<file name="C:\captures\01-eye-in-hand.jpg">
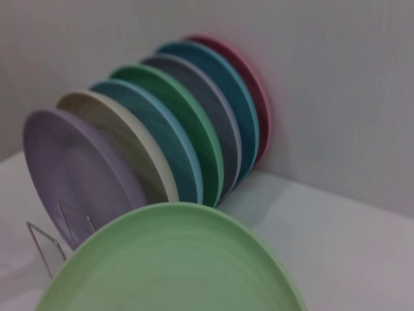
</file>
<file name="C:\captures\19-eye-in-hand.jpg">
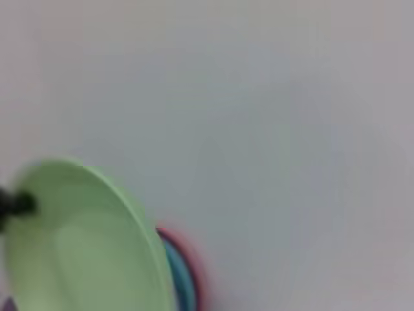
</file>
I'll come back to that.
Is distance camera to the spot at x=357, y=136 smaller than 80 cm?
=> Yes.
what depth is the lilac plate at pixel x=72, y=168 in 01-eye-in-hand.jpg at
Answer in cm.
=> 42.3 cm.
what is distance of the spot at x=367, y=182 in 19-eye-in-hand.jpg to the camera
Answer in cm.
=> The camera is 46.1 cm from the spot at x=367, y=182 in 19-eye-in-hand.jpg.
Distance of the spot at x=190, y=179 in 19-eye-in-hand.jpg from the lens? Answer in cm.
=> 59.6 cm from the camera.
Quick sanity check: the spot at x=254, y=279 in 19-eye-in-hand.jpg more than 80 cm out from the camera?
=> No.
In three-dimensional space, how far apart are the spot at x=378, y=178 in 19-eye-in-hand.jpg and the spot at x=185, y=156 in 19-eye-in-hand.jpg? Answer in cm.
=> Best guess: 27.1 cm.
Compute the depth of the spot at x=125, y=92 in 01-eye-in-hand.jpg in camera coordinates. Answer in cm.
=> It's 38.9 cm away.
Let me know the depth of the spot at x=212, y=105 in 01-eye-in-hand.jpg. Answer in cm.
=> 41.7 cm or so.
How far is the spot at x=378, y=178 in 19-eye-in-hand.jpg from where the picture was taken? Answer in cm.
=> The spot at x=378, y=178 in 19-eye-in-hand.jpg sits about 45.4 cm away.
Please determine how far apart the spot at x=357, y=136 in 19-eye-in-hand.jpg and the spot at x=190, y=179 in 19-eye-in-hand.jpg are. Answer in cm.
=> It's about 25.1 cm.
